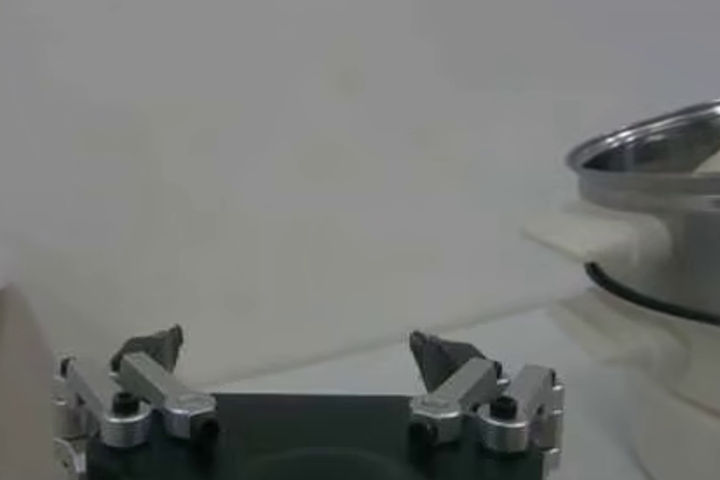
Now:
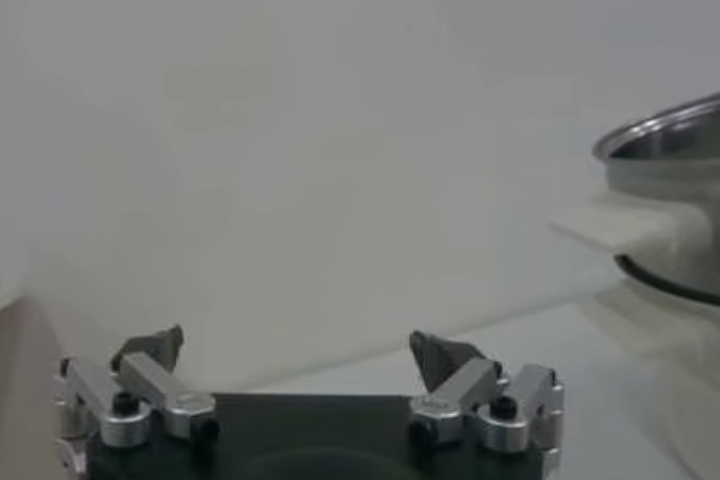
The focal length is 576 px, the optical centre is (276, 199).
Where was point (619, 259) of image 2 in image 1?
[589, 267]
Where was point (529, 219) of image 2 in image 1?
[509, 224]
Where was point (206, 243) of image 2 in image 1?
[190, 239]
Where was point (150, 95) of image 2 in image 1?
[139, 90]
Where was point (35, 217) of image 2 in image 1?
[21, 207]
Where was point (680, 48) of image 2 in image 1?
[662, 61]
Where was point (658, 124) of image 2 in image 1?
[631, 136]
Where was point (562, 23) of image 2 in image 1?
[547, 32]
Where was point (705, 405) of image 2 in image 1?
[664, 411]
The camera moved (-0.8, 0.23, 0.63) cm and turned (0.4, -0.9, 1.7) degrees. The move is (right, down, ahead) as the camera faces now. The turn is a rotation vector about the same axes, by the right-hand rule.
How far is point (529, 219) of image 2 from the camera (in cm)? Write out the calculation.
In image 1: (509, 224)
Lens distortion: small
Corrected for the turn = (509, 224) rotated by (-0.4, 0.9, -1.7) degrees = (520, 221)
Shift in x = 520 - 529 = -9 px, too small to triangulate
Depth: about 66.7 cm
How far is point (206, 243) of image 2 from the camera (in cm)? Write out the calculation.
In image 1: (190, 239)
Lens distortion: small
Corrected for the turn = (190, 239) rotated by (-0.4, 0.9, -1.7) degrees = (200, 245)
Shift in x = 200 - 206 = -6 px, too small to triangulate
Depth: about 69.8 cm
